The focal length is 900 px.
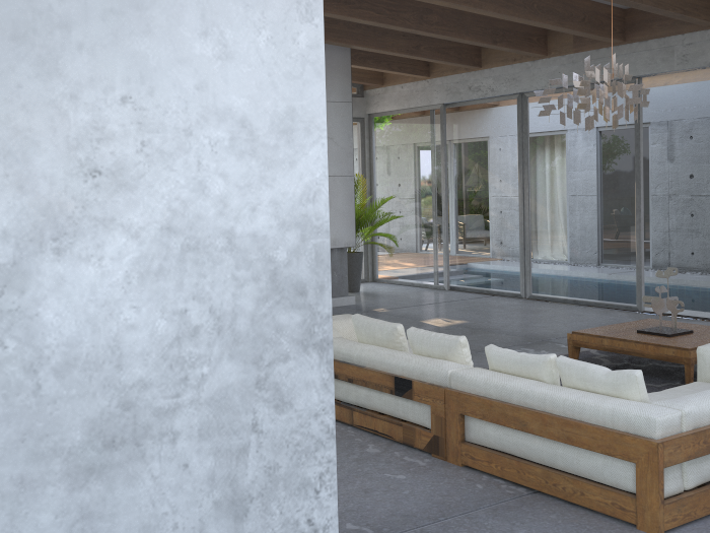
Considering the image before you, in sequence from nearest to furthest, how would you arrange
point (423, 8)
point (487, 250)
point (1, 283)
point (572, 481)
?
point (1, 283) < point (572, 481) < point (423, 8) < point (487, 250)

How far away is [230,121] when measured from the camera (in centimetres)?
171

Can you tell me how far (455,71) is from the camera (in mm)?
12735

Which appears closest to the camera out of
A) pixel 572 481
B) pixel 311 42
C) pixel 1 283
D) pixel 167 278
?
pixel 1 283

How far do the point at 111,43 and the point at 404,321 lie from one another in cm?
900

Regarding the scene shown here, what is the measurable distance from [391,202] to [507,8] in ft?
17.5

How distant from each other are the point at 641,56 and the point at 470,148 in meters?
3.12

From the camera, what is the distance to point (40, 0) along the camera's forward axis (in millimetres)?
1486

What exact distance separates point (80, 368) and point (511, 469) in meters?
3.55

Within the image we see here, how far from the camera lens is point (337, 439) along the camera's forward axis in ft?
18.6

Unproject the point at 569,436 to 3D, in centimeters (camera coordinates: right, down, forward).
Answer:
(103, 81, 442)

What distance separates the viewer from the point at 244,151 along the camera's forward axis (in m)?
1.73

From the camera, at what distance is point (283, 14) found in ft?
5.79

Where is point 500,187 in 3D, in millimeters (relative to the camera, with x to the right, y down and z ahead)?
(1997, -1091, 12442)

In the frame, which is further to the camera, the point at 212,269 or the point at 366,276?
the point at 366,276

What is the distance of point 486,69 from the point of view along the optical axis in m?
12.3

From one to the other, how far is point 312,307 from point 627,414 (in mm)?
2742

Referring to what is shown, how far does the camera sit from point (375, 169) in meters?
14.5

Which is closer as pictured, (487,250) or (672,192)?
(487,250)

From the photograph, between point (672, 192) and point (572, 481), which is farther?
point (672, 192)

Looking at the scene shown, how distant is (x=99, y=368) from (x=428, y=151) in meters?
12.1

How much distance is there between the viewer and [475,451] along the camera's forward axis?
497 centimetres

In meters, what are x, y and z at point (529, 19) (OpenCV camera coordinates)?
(1.84, -2.60, 9.50)
